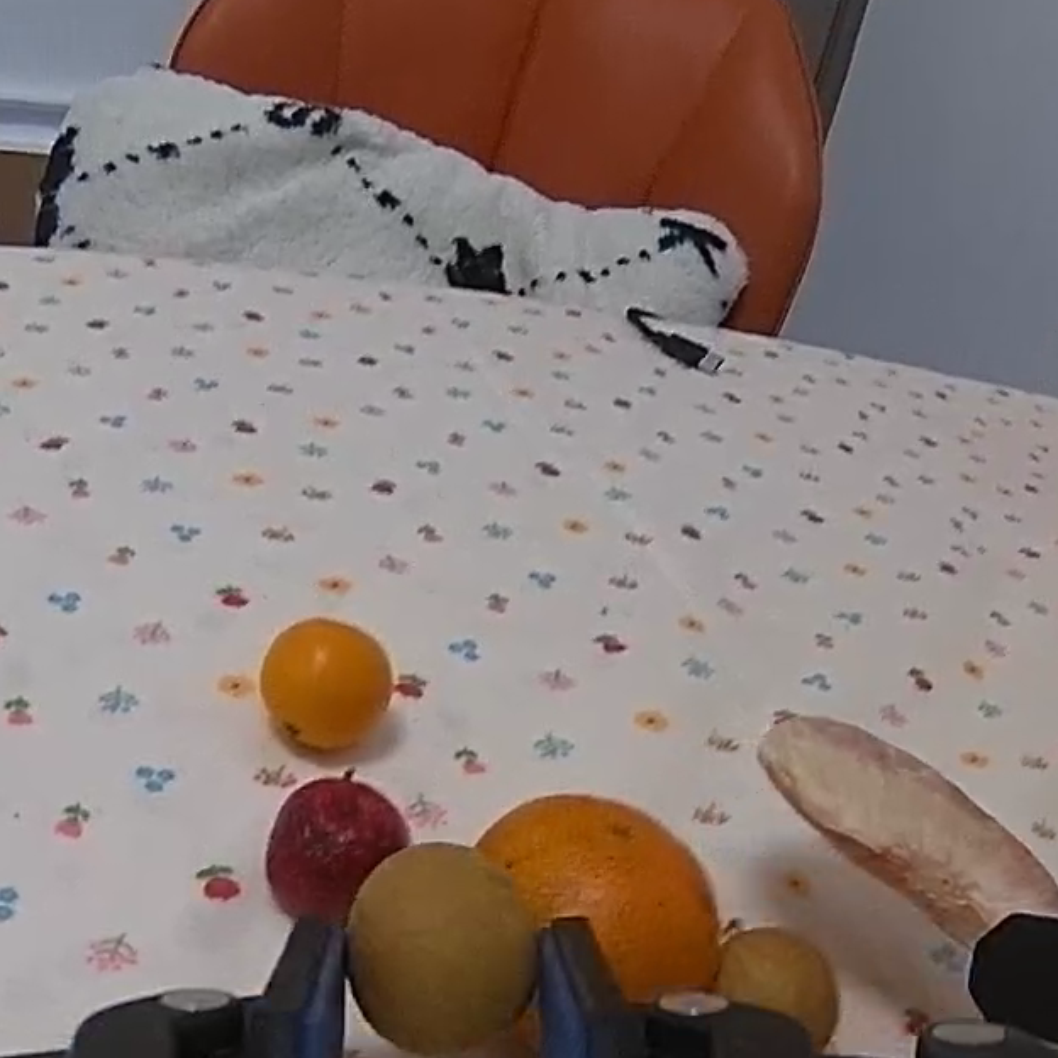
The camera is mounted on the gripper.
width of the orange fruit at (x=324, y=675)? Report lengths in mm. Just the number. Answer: 25
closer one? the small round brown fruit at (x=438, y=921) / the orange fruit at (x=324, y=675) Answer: small round brown fruit
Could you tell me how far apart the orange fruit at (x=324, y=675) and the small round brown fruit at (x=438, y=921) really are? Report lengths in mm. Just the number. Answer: 95
